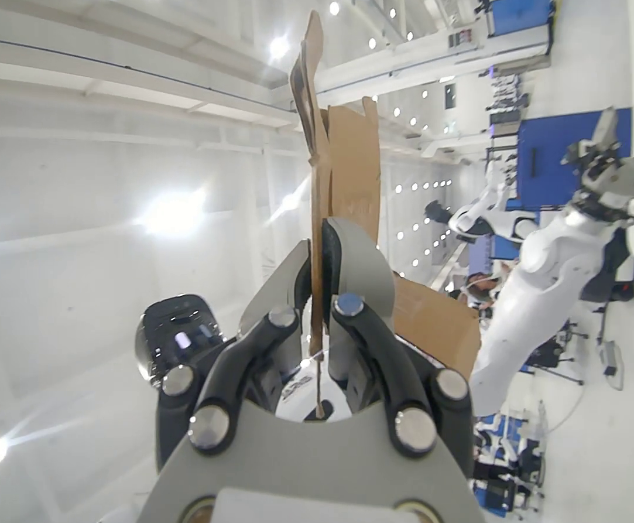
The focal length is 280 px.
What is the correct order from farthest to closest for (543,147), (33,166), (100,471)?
(100,471) → (33,166) → (543,147)

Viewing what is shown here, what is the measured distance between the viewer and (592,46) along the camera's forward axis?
9.710 ft

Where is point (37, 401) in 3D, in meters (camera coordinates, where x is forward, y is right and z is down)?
(3.463, -3.678, 1.868)

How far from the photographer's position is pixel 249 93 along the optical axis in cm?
534.6

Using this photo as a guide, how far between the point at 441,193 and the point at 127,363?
10370 millimetres

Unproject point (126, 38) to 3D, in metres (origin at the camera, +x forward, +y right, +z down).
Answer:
(3.615, -2.765, -3.224)

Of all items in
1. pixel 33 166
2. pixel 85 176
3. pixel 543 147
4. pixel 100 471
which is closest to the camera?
pixel 543 147

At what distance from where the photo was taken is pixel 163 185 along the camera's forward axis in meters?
4.32

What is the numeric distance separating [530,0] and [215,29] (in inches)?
199.13

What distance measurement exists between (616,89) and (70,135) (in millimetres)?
6164

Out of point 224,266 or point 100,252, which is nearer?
point 100,252

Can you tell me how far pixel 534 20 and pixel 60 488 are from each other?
10.51 m

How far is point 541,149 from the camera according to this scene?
1247 mm

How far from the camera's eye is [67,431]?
3749mm

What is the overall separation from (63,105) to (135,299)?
2.89m

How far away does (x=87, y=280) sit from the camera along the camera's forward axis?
12.337ft

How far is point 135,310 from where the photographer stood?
4293 mm

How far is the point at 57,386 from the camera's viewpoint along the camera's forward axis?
3624mm

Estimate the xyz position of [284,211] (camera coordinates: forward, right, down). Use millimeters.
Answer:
(6354, -670, -1105)

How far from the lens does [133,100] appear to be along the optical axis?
3.77m

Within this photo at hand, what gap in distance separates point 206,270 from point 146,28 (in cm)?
387.1

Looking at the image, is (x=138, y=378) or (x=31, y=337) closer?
(x=31, y=337)

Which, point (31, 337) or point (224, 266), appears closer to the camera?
point (31, 337)
